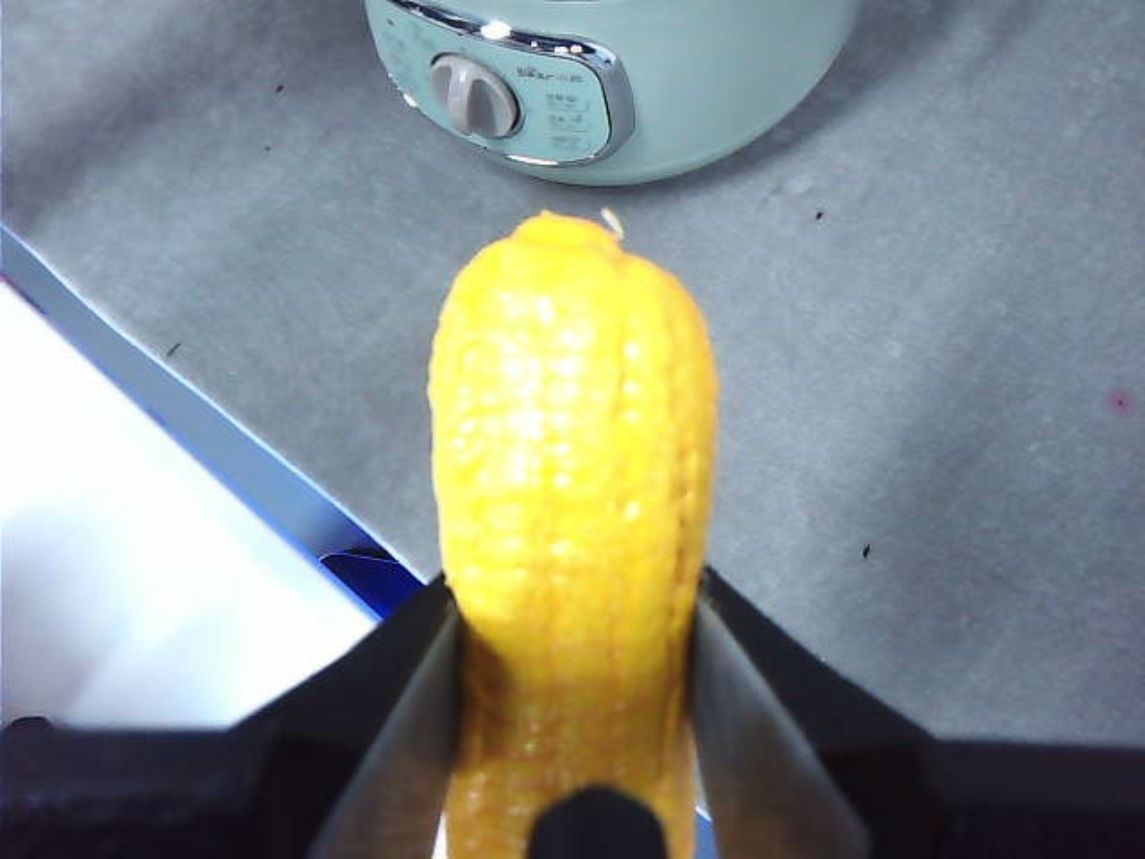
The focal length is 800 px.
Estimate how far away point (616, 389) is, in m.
0.10
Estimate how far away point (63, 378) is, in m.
0.41
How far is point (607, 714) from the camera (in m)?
0.11
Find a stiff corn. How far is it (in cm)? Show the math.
Position in the image: (573, 539)
Edges: (441, 535), (705, 535)
Apparent size = 705 − 441 = 264 px
Real size ≈ 3.7 cm
Distance from the camera = focal length × real size ÷ apparent size = 800 × 3.7 ÷ 264 = 11.2 cm
